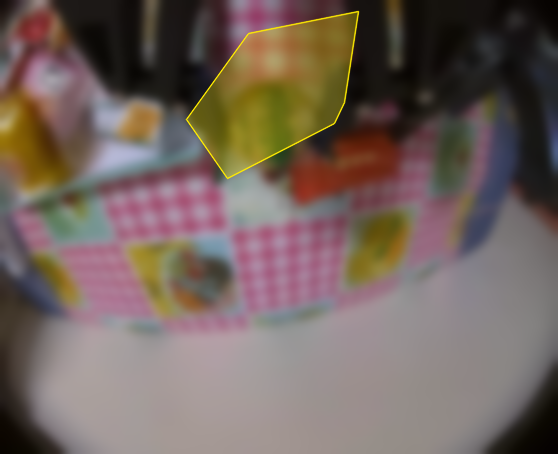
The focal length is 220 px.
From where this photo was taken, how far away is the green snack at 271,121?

9.1 centimetres

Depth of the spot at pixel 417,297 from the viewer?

30.1 centimetres

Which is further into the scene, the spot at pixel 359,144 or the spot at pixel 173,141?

The spot at pixel 359,144

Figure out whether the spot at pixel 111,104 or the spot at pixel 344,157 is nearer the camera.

The spot at pixel 111,104

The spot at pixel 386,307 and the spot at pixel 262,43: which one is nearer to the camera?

The spot at pixel 262,43

